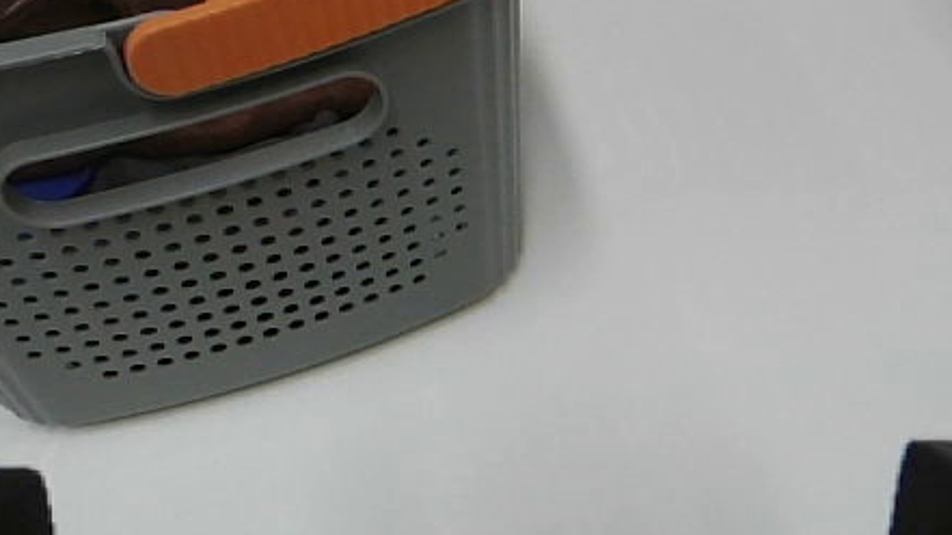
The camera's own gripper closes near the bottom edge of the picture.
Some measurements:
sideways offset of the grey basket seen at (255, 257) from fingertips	Left by 3 inches
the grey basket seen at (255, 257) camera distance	15 inches
